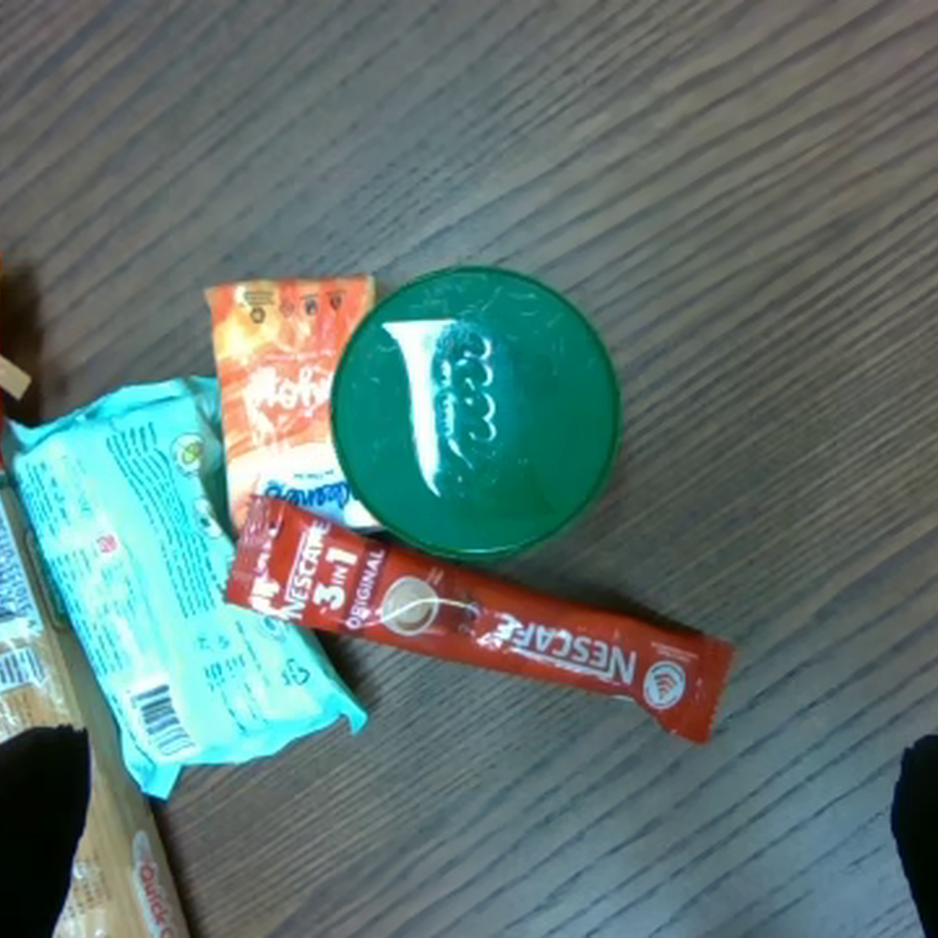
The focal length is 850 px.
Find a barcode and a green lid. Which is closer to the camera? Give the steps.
Barcode: pixel (152, 702), depth ~ 26.2 cm
Green lid: pixel (478, 386), depth ~ 18.8 cm
Depths: 18.8 < 26.2
Closer: green lid
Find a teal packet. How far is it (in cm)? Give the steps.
Pixel: (217, 676)
Endpoints: (97, 401), (253, 757)
Size in pixels = sqrt((253 - 97)**2 + (757 - 401)**2) = 389 px
True size ~ 12.3 cm
Distance from the camera = focal length * true size / size in pixels = 850 * 12.3 / 389 = 26.9 cm
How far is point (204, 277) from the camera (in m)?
0.275
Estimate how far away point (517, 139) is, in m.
0.267
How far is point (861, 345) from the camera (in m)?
0.265
